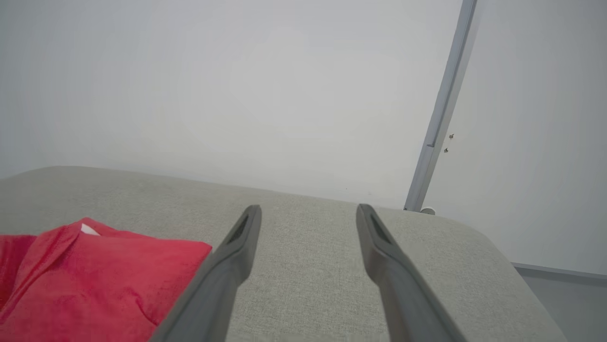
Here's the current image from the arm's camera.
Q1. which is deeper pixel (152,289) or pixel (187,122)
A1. pixel (187,122)

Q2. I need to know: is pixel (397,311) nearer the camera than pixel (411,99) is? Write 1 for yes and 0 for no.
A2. 1

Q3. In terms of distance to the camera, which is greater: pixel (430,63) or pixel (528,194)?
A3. pixel (528,194)

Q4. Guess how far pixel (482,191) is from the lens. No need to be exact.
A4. 622mm

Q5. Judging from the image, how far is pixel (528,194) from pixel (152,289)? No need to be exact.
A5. 844mm

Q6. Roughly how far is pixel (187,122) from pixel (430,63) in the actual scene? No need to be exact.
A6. 609mm

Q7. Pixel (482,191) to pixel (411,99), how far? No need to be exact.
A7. 332mm

